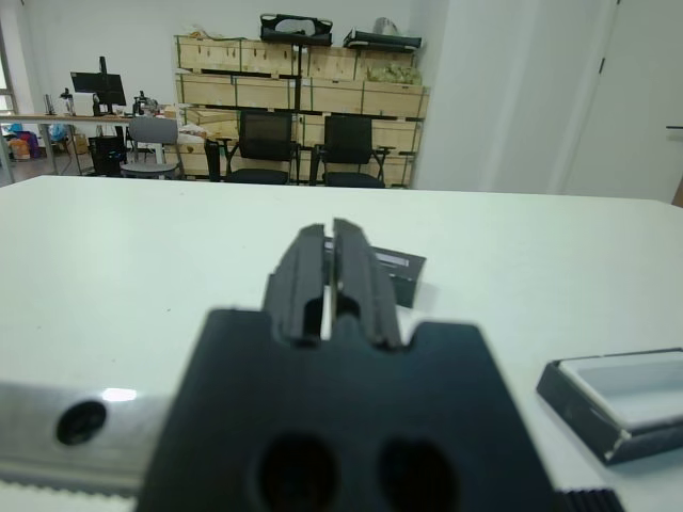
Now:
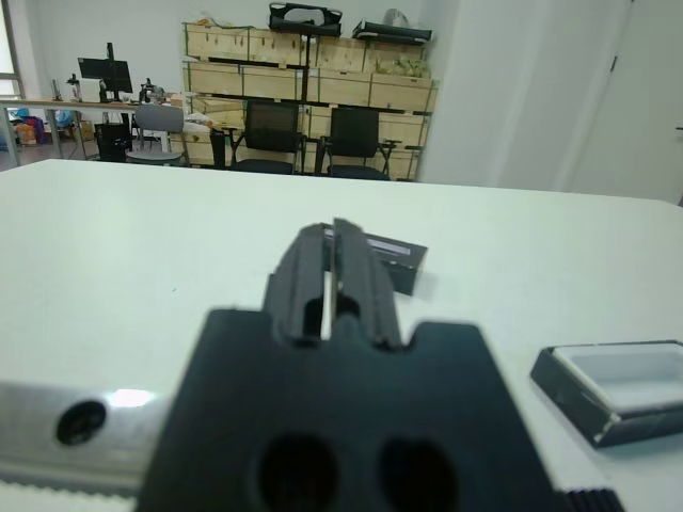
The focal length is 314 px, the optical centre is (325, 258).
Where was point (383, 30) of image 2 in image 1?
[374, 38]
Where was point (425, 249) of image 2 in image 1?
[423, 259]
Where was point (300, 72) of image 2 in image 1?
[292, 81]
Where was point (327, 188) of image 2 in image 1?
[322, 196]
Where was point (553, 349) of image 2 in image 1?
[559, 362]
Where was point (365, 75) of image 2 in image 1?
[357, 83]
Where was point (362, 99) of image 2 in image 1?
[354, 107]
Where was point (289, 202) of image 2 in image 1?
[285, 213]
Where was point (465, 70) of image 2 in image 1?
[456, 76]
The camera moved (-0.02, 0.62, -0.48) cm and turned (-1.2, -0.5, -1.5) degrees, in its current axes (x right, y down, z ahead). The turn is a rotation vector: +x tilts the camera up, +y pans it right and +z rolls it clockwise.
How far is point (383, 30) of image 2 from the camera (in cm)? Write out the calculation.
Match in image 1: (374, 38)
Lens distortion: small
Corrected for the turn = (374, 38) rotated by (1.2, 0.5, 1.5) degrees = (384, 29)
Shift in x = 384 - 383 = 1 px, too small to triangulate
Estimated depth ≈ 260.5 cm
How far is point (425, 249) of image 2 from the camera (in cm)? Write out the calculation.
Match in image 1: (423, 259)
Lens distortion: small
Corrected for the turn = (423, 259) rotated by (1.2, 0.5, 1.5) degrees = (426, 255)
Shift in y = 255 - 249 = 6 px, too small to triangulate
Estimated depth ≈ 28.0 cm
